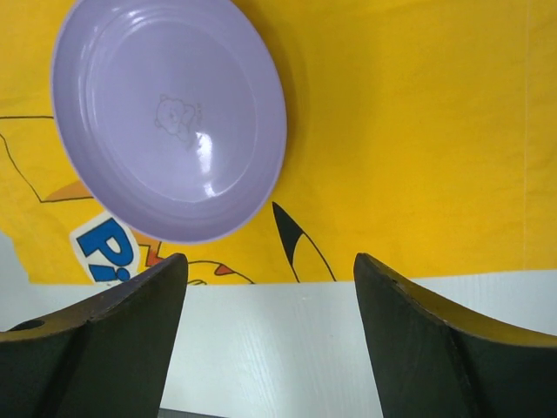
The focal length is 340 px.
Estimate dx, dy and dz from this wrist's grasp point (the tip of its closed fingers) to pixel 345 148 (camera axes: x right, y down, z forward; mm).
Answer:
(53, -66, 100)

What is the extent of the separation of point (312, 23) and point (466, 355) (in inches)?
8.73

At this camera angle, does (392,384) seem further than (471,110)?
No

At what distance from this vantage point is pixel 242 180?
274 mm

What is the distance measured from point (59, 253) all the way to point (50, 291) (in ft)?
0.219

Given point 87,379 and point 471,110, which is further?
point 471,110

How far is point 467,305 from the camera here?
0.886 feet

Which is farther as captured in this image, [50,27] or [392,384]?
[50,27]

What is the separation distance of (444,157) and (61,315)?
0.234 metres

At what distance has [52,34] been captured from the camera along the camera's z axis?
280 mm

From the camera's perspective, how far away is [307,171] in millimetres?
263

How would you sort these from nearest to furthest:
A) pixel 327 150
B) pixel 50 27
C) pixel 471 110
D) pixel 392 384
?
1. pixel 392 384
2. pixel 471 110
3. pixel 327 150
4. pixel 50 27

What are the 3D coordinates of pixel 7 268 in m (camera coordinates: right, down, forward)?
(-0.335, 0.070, 0.417)

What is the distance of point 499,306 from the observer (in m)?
0.263

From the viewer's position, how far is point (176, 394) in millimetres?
419

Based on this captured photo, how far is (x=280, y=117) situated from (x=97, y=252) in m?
0.257

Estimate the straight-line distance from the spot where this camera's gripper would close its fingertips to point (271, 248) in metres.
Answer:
0.151

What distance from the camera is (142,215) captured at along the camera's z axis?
304 mm

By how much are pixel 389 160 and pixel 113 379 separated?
0.708ft

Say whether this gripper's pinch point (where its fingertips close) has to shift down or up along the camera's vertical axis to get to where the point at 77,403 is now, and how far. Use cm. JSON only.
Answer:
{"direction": "down", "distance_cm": 1.8}

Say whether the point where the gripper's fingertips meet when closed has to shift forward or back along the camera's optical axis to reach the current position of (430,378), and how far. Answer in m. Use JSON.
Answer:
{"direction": "back", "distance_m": 0.071}

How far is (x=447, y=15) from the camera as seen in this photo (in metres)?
0.203

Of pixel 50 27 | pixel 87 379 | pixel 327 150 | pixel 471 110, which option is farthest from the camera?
pixel 50 27

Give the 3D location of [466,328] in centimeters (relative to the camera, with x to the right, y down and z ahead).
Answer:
(4.0, 2.5, 7.1)

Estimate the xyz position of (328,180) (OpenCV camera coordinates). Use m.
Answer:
(0.038, -0.024, 0.262)

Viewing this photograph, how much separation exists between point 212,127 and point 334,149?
0.318 feet

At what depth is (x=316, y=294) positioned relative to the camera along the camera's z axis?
0.306 m
